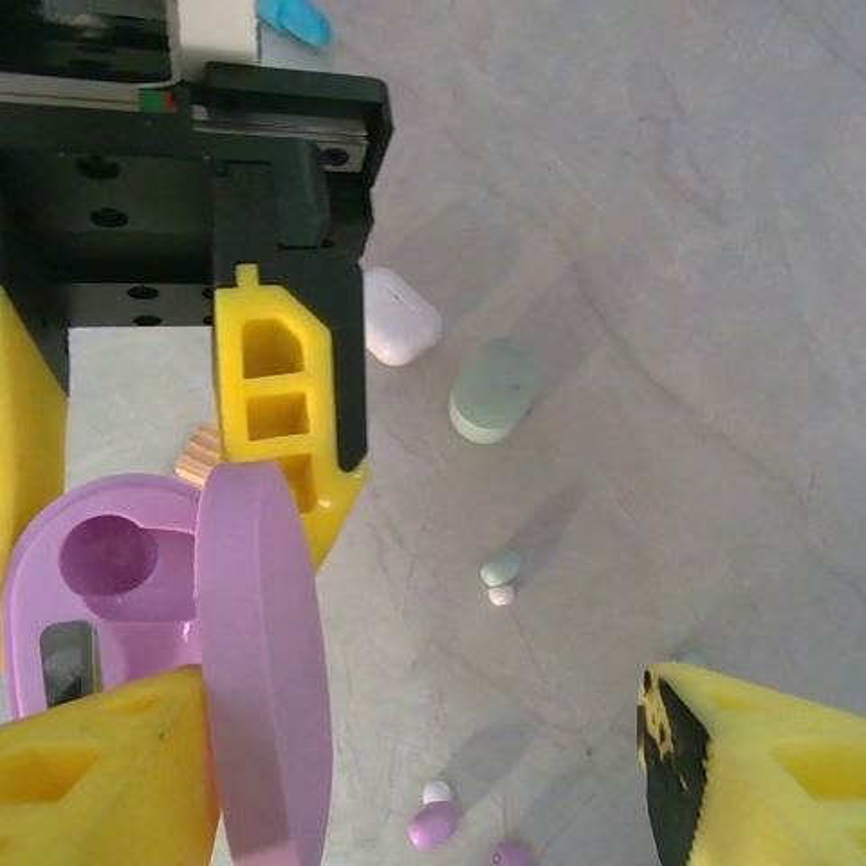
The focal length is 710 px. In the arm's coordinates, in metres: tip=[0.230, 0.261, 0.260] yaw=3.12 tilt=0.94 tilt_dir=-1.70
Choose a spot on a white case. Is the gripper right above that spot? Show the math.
White case: pixel (397, 316)
Spot straight below the gripper: (353, 769)
Gap right in the picture ≈ 0.015 m
Gap up in the picture ≈ 0.228 m
Picture right, in the arm's axes = (cos(yaw), sin(yaw)) = (cos(3.12), sin(3.12)) = (-1.000, 0.022)
Picture up, in the arm's axes = (-sin(yaw), cos(yaw)) = (-0.022, -1.000)
Move = gap right × picture right + gap up × picture up = 0.015 × (-1.000, 0.022) + 0.228 × (-0.022, -1.000) = (-0.020, -0.228) m
New position = tip + move = (0.230, 0.261) + (-0.020, -0.228) = (0.210, 0.033) m
Length of the move = √((-0.020)² + (-0.228)²) = 0.229 m
Lined up (within 0.02 m)? 0.229 ≥ 0.02, so no
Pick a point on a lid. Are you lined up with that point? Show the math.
Lid: pixel (262, 668)
Spot straight below the gripper: (353, 769)
Gap right in the picture ≈ -0.022 m
Gap up in the picture ≈ 0.003 m
Picture right, in the arm's axes = (cos(yaw), sin(yaw)) = (cos(3.12), sin(3.12)) = (-1.000, 0.022)
Picture up, in the arm's axes = (-sin(yaw), cos(yaw)) = (-0.022, -1.000)
Move = gap right × picture right + gap up × picture up = -0.022 × (-1.000, 0.022) + 0.003 × (-0.022, -1.000) = (0.022, -0.003) m
New position = tip + move = (0.230, 0.261) + (0.022, -0.003) = (0.252, 0.258) m
Length of the move = √(0.022² + (-0.003)²) = 0.022 m
Lined up (within 0.02 m)? 0.022 ≥ 0.02, so no
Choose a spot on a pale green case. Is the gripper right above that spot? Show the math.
Pale green case: pixel (493, 388)
Spot straight below the gripper: (353, 769)
Gap right in the picture ≈ 0.065 m
Gap up in the picture ≈ 0.181 m
Picture right, in the arm's axes = (cos(yaw), sin(yaw)) = (cos(3.12), sin(3.12)) = (-1.000, 0.022)
Picture up, in the arm's axes = (-sin(yaw), cos(yaw)) = (-0.022, -1.000)
Move = gap right × picture right + gap up × picture up = 0.065 × (-1.000, 0.022) + 0.181 × (-0.022, -1.000) = (-0.069, -0.180) m
New position = tip + move = (0.230, 0.261) + (-0.069, -0.180) = (0.161, 0.081) m
Length of the move = √((-0.069)² + (-0.180)²) = 0.193 m
Lined up (within 0.02 m)? 0.193 ≥ 0.02, so no
